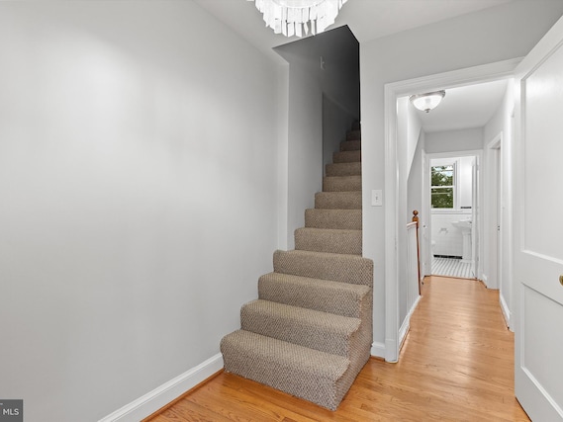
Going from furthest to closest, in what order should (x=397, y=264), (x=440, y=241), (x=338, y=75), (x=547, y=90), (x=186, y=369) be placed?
(x=440, y=241)
(x=338, y=75)
(x=397, y=264)
(x=186, y=369)
(x=547, y=90)

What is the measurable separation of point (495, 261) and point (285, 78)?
384cm

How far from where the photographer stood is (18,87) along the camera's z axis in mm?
1226

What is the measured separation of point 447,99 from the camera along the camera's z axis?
3.75m

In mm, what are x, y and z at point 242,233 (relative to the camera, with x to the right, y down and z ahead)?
(-304, 177, 2489)

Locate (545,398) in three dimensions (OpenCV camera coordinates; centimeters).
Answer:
(131, 94, 164)

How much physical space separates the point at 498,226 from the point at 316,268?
3213mm

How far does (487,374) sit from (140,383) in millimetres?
2270

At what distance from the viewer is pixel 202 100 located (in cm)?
210

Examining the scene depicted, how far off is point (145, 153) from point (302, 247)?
1676 mm

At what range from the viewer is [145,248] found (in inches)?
68.5

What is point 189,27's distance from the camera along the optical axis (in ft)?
6.60

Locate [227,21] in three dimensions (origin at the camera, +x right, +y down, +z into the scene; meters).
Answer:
(-0.39, -1.35, 2.27)

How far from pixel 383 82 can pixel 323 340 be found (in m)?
1.92

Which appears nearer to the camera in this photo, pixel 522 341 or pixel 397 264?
pixel 522 341

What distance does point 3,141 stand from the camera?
1188 millimetres

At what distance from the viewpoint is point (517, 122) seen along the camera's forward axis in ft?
6.64

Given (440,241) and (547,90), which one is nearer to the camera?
(547,90)

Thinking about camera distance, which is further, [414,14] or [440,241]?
[440,241]

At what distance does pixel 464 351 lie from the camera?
2617mm

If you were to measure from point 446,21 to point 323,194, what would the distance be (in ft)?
5.74

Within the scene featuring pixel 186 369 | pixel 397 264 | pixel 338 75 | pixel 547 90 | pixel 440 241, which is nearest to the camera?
pixel 547 90

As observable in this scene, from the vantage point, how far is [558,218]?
5.09ft
